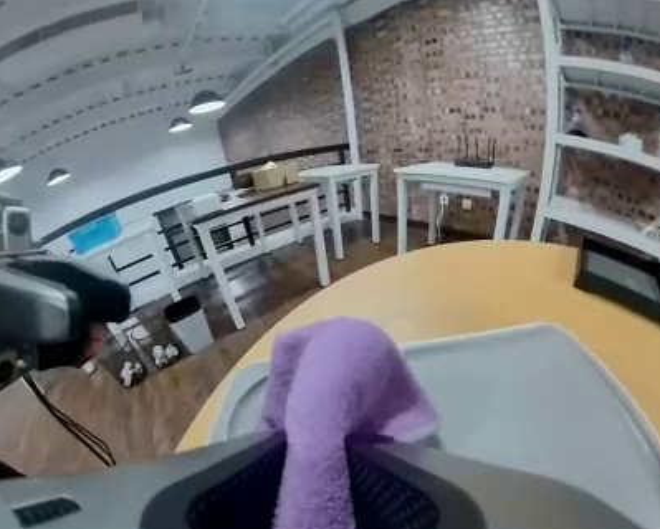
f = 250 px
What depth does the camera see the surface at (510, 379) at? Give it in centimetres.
13.0 cm

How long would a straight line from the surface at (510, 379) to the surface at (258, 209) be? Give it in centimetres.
140.6 cm

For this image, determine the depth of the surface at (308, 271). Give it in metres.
2.161 m

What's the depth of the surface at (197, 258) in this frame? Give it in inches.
87.0 in

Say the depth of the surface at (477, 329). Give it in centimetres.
28.1 cm

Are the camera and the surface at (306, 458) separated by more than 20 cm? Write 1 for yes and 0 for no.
0

